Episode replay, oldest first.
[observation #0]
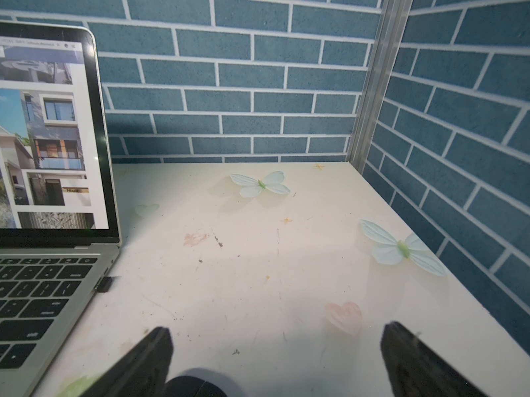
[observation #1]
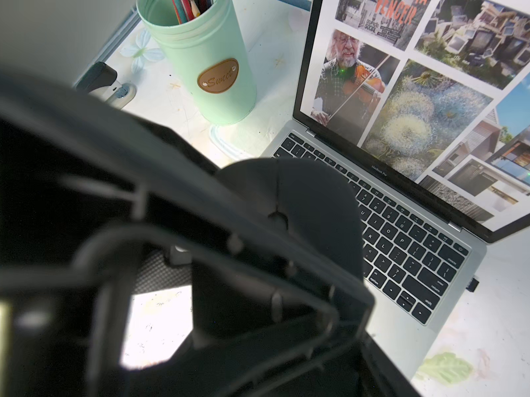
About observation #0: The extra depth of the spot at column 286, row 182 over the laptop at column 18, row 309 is 0.220 m.
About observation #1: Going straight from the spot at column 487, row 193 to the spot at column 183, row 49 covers 0.362 m.
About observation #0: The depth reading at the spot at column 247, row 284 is 0.238 m.
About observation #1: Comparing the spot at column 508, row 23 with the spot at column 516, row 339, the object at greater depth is the spot at column 516, row 339.
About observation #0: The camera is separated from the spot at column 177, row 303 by 0.217 m.
